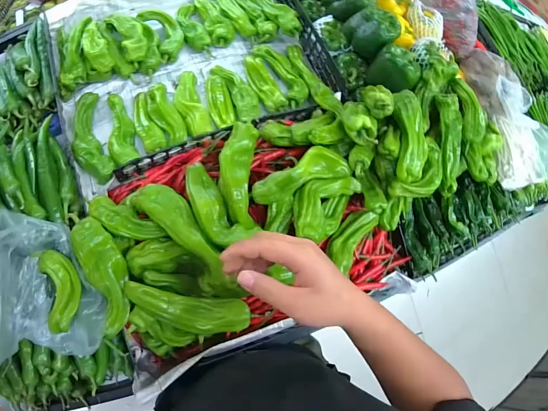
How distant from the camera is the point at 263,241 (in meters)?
0.303

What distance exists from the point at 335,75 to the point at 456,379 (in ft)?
1.819

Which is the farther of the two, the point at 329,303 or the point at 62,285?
the point at 62,285

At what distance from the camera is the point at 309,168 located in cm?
45.8

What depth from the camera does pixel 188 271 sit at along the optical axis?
45.4 cm

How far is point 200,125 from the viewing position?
571mm

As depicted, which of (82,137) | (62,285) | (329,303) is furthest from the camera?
(82,137)

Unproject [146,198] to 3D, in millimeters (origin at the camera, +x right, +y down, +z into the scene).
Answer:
(-169, -11, 426)

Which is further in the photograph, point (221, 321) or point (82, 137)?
point (82, 137)

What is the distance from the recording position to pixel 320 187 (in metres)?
0.476

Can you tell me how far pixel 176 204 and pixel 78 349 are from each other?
24.8 cm

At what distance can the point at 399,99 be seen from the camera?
517 mm

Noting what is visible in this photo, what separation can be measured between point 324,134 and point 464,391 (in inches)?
15.68

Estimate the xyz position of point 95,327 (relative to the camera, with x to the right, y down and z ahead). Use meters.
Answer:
(-0.234, 0.160, 0.375)

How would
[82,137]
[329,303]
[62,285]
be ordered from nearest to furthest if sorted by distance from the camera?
[329,303] < [62,285] < [82,137]

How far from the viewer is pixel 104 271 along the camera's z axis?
39.2cm

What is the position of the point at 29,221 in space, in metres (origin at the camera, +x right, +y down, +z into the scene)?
(-0.325, 0.012, 0.361)

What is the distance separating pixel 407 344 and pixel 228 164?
323mm

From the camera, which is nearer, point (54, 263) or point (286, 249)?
point (286, 249)

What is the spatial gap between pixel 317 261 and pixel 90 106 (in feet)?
1.659

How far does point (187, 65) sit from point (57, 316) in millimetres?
537

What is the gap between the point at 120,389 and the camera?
446 millimetres

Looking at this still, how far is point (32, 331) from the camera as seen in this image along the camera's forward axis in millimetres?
351
